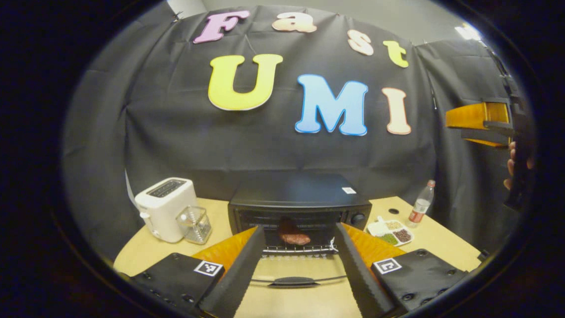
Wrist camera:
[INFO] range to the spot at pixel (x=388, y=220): 50.5 cm.
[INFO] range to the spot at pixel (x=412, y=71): 64.4 cm.
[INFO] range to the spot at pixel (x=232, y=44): 57.6 cm.
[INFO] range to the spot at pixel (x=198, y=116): 61.0 cm.
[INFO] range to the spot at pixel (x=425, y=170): 74.7 cm.
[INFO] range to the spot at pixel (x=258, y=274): 29.7 cm.
